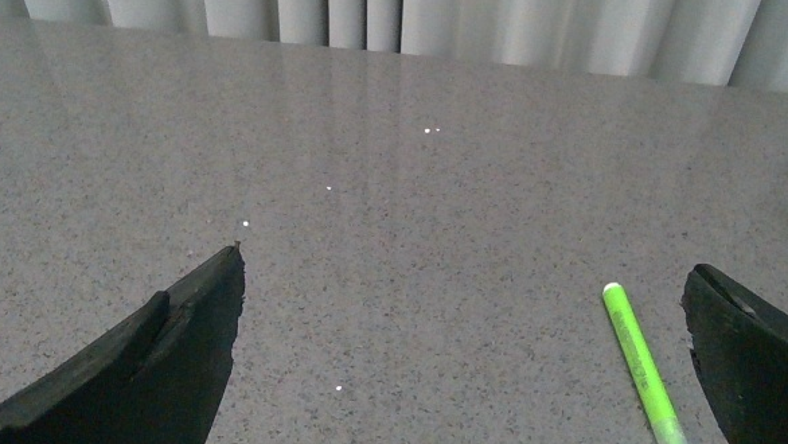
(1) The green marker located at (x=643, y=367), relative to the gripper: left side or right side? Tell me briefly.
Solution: Right for the green marker located at (x=643, y=367).
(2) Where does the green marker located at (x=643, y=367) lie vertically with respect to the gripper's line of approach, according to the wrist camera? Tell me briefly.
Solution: Move 20.0 cm down.
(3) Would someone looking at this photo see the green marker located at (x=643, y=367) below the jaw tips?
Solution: Yes.
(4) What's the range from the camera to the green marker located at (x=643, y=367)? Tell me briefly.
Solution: The green marker located at (x=643, y=367) sits about 31.8 cm away.
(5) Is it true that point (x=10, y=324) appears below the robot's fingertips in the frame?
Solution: Yes.
